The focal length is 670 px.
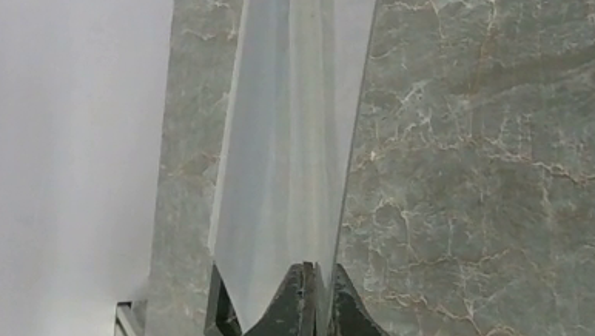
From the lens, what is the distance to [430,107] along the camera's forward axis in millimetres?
244

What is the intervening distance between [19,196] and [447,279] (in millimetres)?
448

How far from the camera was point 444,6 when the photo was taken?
23.9cm

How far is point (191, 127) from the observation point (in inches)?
18.46

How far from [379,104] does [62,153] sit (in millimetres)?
389

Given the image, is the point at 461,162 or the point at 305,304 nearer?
the point at 305,304

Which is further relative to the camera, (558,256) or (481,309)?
(481,309)

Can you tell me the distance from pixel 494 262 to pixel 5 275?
494 millimetres

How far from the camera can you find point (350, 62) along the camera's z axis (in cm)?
29.8

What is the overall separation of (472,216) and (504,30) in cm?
6.1

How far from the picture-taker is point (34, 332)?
1.998ft

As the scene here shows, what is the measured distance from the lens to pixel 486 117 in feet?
0.71

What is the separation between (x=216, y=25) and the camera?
43.1cm

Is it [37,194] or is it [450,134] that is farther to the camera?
[37,194]

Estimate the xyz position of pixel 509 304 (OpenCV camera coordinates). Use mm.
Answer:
(67, 43, 205)

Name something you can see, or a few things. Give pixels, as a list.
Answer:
- pane (292, 108)

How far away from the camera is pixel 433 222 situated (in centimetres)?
23.9

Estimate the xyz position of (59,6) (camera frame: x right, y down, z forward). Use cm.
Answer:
(-19.1, -12.9, 55.1)
